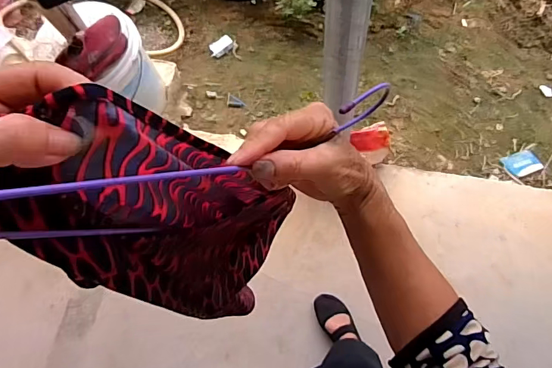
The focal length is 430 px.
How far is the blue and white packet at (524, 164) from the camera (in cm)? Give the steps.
Opposite edges: (505, 171), (538, 158)
Physical span ≈ 12.9 cm
Span in pixels = √((538 − 505)² + (171 − 158)²) = 35 px
Distance from the camera = focal length × physical span / span in pixels = 430 × 12.9 / 35 = 158.5 cm
